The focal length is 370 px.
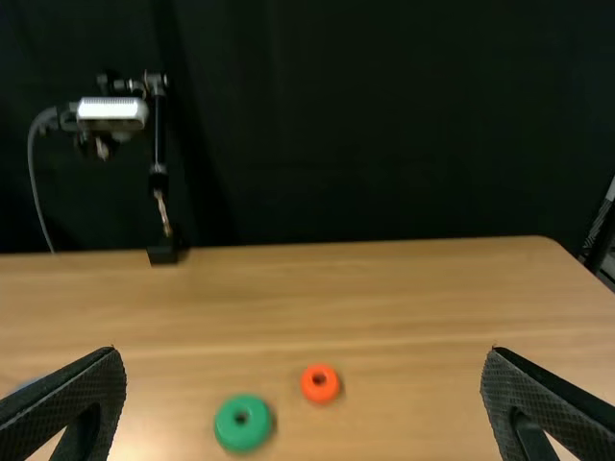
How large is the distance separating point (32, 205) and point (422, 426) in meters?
0.842

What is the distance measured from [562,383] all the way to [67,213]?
907 mm

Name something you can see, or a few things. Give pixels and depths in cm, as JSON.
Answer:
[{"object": "stand", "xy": [160, 173], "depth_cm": 61.5}]

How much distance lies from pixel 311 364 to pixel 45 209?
0.681 meters

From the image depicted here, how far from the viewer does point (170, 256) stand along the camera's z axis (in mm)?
625

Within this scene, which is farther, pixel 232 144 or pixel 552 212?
pixel 552 212

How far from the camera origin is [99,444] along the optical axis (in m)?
0.085

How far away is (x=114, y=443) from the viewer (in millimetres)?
375

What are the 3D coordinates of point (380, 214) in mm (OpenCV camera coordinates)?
(166, -37, 788)

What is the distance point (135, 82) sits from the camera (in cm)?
65.0

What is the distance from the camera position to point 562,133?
2.295ft

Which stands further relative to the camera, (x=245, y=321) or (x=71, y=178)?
(x=71, y=178)

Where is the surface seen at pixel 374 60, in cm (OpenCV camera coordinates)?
(12.5, -29.7, 63.8)

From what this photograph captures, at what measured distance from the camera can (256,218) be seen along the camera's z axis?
79.3 cm

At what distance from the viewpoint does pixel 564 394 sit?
0.219 ft

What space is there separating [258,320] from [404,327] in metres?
0.200

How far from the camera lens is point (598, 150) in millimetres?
715

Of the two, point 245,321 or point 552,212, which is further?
point 552,212
